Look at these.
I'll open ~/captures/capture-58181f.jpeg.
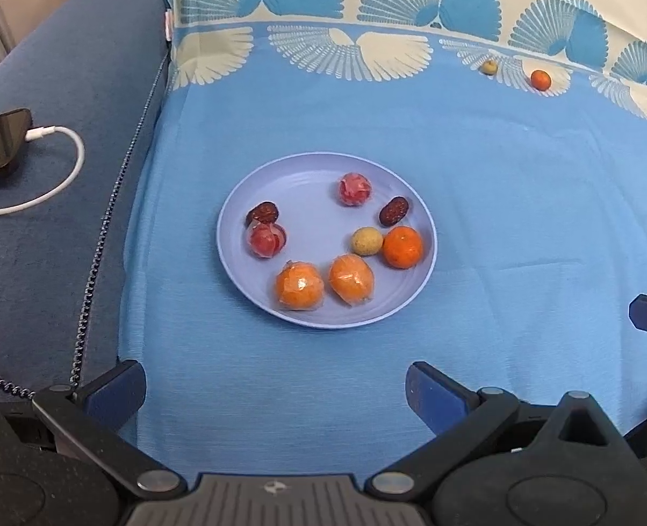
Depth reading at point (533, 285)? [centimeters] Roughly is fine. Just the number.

36

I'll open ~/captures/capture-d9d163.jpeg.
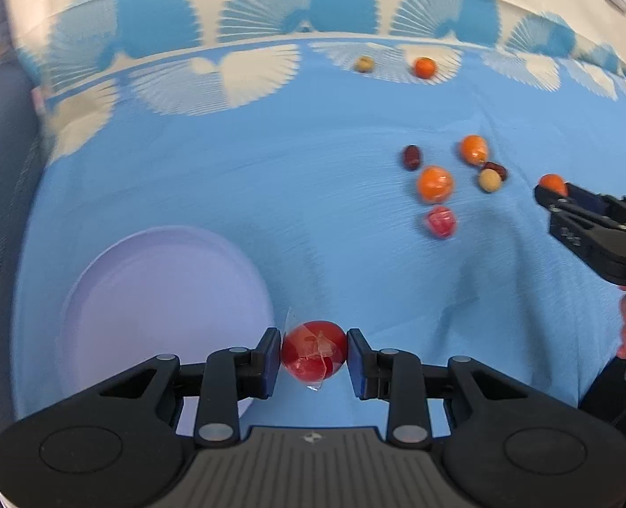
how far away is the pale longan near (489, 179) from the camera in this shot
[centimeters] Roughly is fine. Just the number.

33

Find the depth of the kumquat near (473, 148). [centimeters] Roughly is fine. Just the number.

35

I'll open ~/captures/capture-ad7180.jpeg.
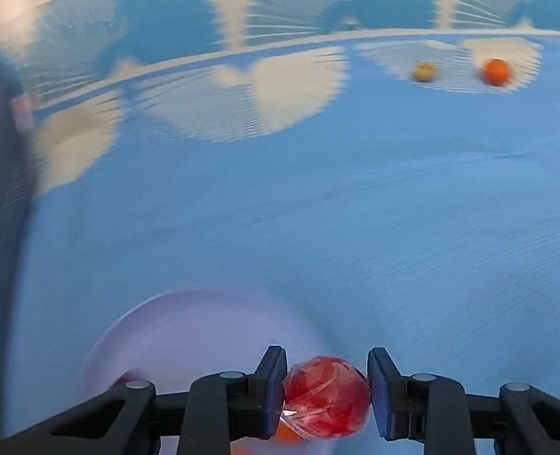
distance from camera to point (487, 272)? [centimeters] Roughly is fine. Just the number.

34

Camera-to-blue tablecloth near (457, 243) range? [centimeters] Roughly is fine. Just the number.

36

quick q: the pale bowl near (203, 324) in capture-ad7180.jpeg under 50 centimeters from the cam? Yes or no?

yes

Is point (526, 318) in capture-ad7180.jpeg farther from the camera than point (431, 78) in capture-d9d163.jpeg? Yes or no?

no

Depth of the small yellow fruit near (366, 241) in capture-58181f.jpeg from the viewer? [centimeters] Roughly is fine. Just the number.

36

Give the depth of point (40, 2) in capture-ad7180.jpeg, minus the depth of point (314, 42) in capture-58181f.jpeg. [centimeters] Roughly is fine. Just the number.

-16

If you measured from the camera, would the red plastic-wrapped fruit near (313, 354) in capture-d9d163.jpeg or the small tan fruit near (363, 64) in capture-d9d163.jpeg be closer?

red plastic-wrapped fruit

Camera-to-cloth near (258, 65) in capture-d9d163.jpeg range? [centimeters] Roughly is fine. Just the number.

45

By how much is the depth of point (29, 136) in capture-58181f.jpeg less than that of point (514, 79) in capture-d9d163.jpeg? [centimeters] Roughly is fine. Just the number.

26

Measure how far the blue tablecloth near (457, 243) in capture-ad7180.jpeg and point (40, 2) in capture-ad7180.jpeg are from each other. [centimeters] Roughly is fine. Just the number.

56

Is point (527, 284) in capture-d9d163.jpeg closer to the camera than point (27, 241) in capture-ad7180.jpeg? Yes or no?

yes

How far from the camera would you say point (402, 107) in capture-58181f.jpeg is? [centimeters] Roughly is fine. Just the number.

51

